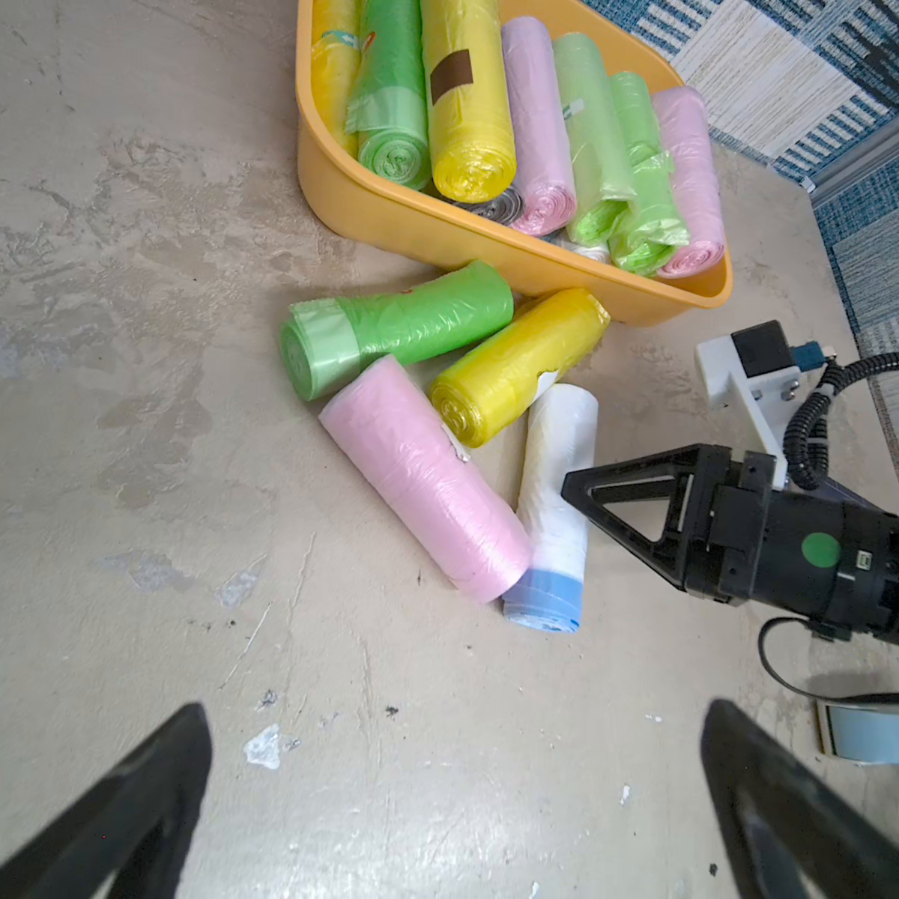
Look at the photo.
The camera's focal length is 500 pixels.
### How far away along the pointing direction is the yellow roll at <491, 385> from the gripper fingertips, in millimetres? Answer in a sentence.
To be level with the yellow roll at <491, 385>, the gripper must still advance 217 millimetres.

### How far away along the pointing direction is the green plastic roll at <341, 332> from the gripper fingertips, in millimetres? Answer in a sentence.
To be level with the green plastic roll at <341, 332>, the gripper must still advance 196 millimetres.

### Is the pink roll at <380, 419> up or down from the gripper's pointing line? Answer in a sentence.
For pointing at the pink roll at <380, 419>, the required vertical shift in the gripper's own frame is down.

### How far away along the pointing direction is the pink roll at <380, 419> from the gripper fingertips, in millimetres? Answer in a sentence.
To be level with the pink roll at <380, 419>, the gripper must still advance 175 millimetres.

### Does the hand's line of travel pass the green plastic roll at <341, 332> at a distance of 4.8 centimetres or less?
no

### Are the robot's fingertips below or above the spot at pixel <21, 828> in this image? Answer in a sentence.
The robot's fingertips appear above the spot at pixel <21, 828> in the image.

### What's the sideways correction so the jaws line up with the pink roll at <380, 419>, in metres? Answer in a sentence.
The side-to-side move that centers the gripper on the pink roll at <380, 419> is 0.04 metres to the left.

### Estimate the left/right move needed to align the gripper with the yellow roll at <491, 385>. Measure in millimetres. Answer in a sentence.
Lining my fingers up with the yellow roll at <491, 385> takes a sideways move of 19 millimetres to the right.

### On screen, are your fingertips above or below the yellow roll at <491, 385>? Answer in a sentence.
In the picture, the fingertips are below the yellow roll at <491, 385>.

